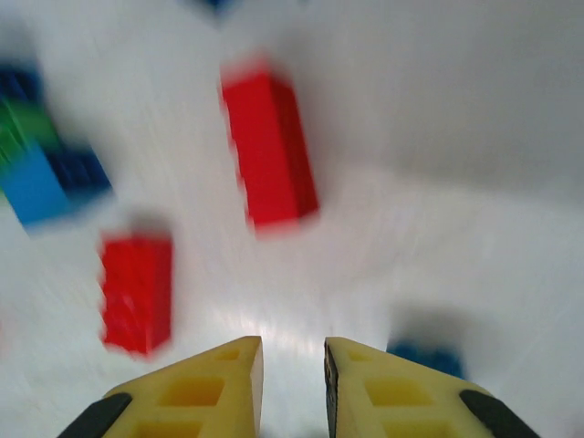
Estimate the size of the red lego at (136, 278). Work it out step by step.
Real size ≈ 6.4 cm
Edges: (136, 234), (136, 352)
Size in pixels = 352 - 234 = 118 px
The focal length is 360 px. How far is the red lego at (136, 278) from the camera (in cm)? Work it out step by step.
Distance from the camera = focal length × real size / size in pixels = 360 × 6.4 / 118 = 19.5 cm
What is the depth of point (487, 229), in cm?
14.3
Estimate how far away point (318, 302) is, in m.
0.172
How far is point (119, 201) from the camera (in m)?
0.205
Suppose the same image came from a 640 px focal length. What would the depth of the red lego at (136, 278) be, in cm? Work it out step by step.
Distance from the camera = focal length × real size / size in pixels = 640 × 6.4 / 118 = 34.7 cm
